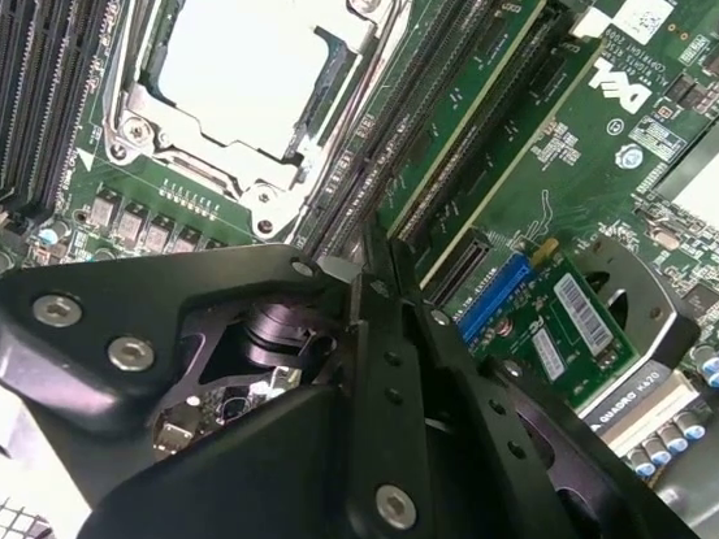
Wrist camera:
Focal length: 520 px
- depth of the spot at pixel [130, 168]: 17.7 cm
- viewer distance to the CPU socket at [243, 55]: 15.2 cm
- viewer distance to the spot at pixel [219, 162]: 17.0 cm
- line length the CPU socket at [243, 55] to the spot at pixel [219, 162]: 3.6 cm
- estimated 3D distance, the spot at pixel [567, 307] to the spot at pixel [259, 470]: 11.4 cm
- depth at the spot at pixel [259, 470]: 6.8 cm
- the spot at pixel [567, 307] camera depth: 15.3 cm
